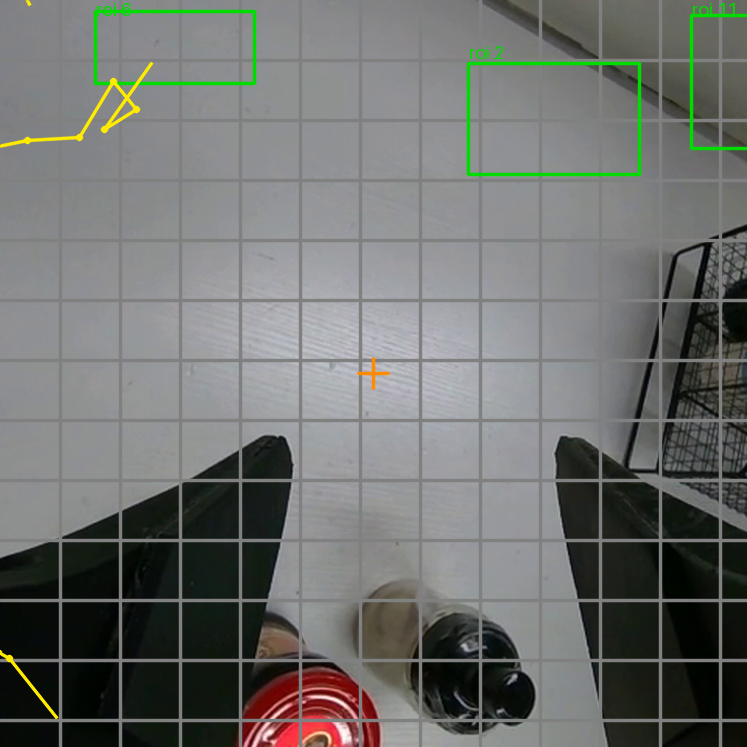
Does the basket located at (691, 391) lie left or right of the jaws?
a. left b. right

b

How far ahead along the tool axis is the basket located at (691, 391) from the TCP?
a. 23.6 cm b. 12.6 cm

a

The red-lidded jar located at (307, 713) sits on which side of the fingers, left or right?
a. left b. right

a

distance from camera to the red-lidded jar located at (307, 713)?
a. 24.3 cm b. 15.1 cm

a

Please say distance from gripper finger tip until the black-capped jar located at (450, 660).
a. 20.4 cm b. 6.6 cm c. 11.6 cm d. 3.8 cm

a

